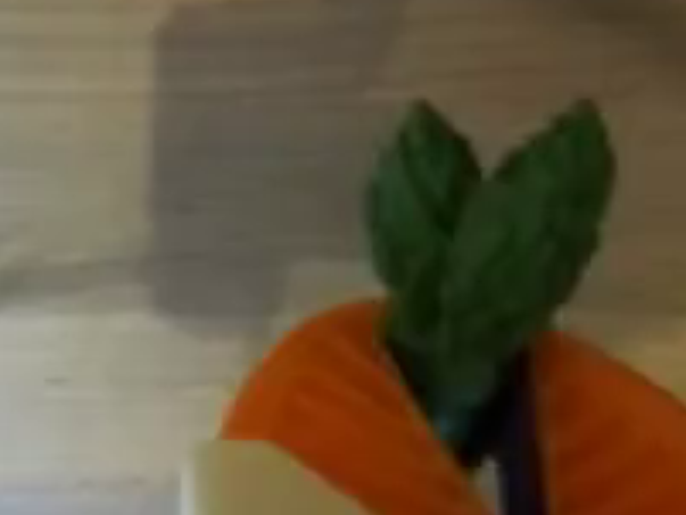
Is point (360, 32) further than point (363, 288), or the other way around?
point (363, 288)

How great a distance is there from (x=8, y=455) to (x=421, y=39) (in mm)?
128

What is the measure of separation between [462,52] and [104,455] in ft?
0.385

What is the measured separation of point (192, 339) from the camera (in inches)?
10.08

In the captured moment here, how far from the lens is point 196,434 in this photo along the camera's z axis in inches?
10.61

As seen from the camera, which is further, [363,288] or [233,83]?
[363,288]

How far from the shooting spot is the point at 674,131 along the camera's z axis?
0.240 meters

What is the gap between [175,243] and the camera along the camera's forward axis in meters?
0.243

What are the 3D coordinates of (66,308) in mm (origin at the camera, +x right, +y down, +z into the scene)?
(-57, 10, 249)

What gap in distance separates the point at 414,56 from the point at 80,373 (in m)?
0.096

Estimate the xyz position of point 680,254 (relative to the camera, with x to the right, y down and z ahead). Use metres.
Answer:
(0.064, 0.000, 0.256)

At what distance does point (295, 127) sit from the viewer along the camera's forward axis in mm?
231

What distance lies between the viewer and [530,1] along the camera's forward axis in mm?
222

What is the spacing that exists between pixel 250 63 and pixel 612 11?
62 mm

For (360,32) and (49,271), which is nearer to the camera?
(360,32)

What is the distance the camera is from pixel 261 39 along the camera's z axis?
0.220m

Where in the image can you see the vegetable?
(489, 260)

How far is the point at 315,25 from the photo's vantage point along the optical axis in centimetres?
22.0
